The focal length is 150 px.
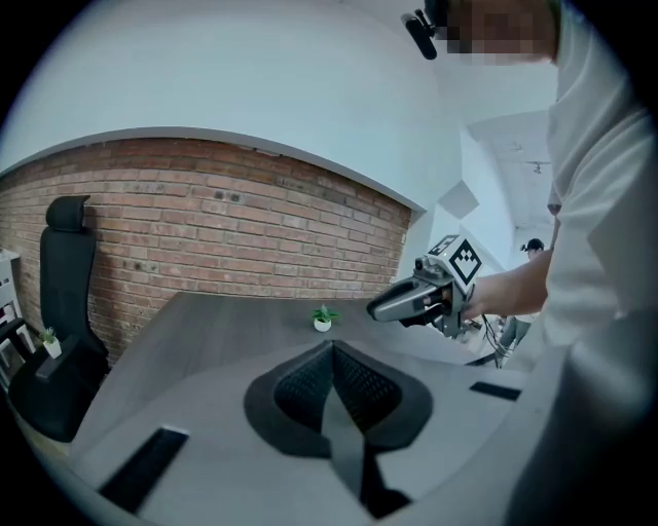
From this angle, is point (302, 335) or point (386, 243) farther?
point (386, 243)

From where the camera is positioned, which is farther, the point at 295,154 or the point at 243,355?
the point at 295,154

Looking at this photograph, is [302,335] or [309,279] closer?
[302,335]

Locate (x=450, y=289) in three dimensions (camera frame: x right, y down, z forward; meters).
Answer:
(0.175, 0.036, 0.186)

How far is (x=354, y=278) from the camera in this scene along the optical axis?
0.935 metres

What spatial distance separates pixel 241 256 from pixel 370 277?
30.11 inches

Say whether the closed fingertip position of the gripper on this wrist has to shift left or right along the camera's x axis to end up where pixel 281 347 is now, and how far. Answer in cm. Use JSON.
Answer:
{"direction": "left", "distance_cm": 15.1}

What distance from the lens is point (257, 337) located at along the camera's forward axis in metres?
0.441

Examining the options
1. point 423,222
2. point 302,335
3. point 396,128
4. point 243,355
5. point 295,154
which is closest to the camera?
point 243,355

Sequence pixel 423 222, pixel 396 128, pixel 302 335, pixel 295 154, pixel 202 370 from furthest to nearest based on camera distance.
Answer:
pixel 423 222 > pixel 396 128 > pixel 295 154 > pixel 302 335 > pixel 202 370

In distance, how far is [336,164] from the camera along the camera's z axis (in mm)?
611

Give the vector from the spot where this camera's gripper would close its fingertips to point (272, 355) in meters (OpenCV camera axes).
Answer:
(-0.164, 0.205, 0.274)

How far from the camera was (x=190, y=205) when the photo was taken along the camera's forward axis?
1.671 ft

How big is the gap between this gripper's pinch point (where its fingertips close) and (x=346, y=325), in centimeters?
57.4

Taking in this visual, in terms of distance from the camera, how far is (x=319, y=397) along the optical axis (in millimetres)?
82

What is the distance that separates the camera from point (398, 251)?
1044 millimetres

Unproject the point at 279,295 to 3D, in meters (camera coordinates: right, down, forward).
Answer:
(-0.253, 0.159, 0.763)

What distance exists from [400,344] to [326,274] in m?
0.501

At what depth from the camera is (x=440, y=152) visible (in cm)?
76.0

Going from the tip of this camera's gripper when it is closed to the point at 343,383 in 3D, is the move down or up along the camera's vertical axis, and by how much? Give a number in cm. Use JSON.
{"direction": "down", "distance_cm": 2.6}

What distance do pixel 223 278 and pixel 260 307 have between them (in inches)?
8.87

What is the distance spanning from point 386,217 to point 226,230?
2.932 feet

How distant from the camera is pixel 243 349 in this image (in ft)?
1.222

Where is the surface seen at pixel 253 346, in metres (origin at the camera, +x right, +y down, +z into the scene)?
(-0.220, 0.242, 0.396)

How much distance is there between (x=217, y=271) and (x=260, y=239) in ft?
0.818

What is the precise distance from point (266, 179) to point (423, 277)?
710 mm

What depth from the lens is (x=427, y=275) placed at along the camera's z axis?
0.751ft
